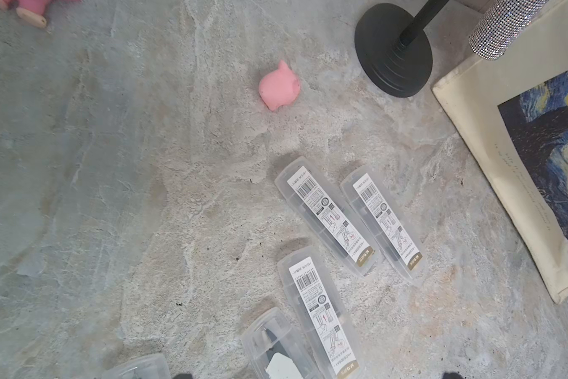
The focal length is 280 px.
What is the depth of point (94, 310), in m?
0.212
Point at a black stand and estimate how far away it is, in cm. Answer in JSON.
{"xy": [391, 43], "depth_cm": 34.9}
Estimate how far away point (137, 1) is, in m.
0.256
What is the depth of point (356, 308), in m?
0.295
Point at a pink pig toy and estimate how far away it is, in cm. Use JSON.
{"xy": [279, 87], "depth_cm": 27.5}
